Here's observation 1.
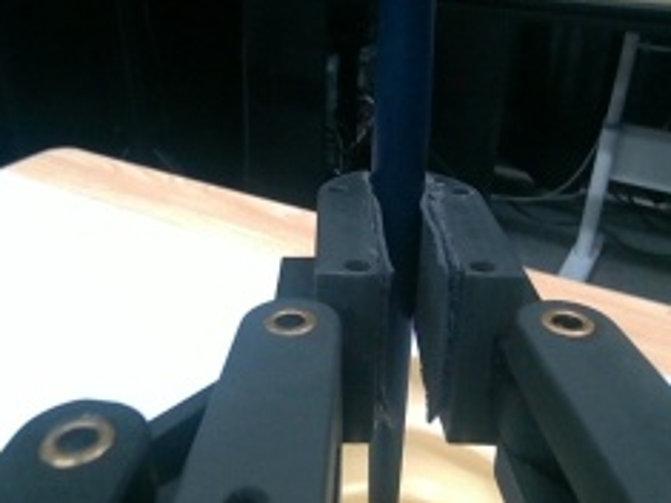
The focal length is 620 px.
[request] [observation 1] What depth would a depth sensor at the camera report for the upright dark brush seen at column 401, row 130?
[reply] 0.3 ft
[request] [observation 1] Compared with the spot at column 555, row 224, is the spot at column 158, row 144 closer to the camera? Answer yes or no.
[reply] yes
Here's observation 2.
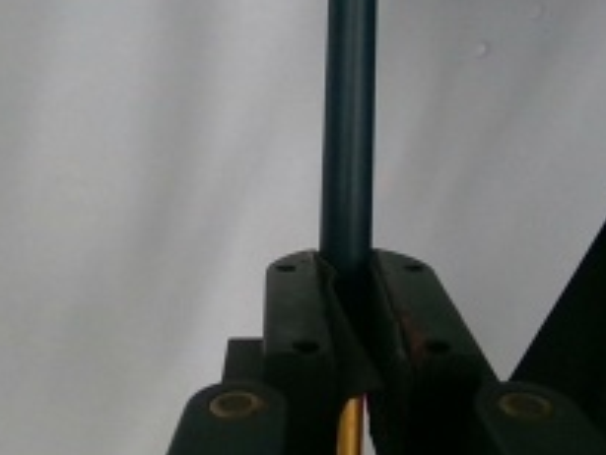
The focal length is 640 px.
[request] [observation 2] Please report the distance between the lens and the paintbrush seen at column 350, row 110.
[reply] 0.3 ft
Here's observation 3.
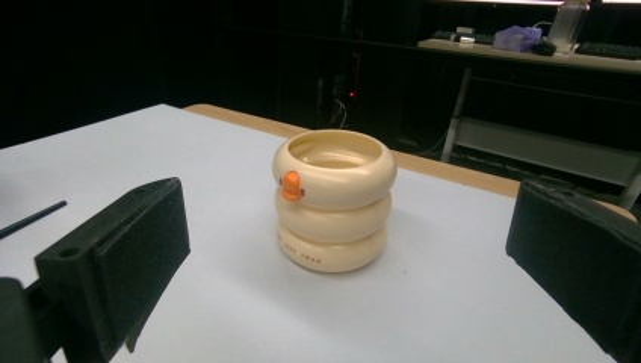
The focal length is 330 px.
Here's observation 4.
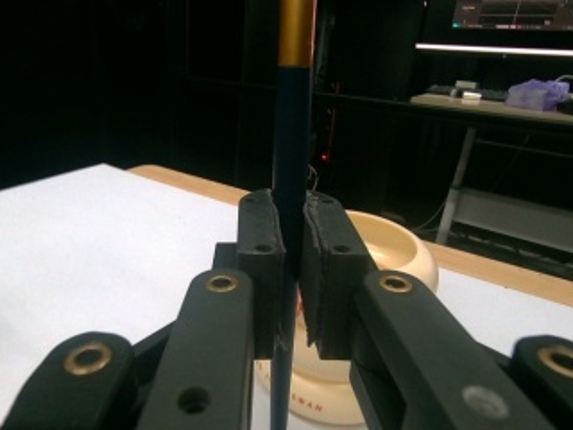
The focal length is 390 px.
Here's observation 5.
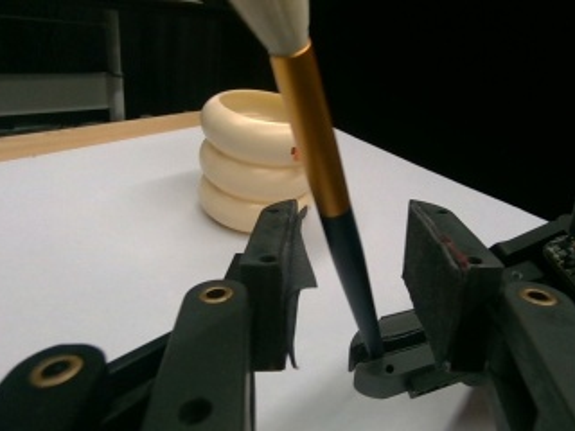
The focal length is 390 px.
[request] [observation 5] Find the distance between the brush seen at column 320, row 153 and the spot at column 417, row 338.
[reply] 0.3 ft
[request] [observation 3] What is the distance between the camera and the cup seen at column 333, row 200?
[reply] 0.8 ft
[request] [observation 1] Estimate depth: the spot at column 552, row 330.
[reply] 0.2 ft
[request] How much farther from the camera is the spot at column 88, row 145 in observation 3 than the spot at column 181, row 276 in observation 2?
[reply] 1.1 ft
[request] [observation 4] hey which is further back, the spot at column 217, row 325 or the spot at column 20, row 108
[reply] the spot at column 20, row 108
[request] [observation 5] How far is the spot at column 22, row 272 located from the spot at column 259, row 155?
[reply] 0.6 ft
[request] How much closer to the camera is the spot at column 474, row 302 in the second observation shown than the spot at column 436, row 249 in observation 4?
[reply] 1.0 ft
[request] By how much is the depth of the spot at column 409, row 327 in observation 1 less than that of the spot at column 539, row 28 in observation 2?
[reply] 0.2 ft
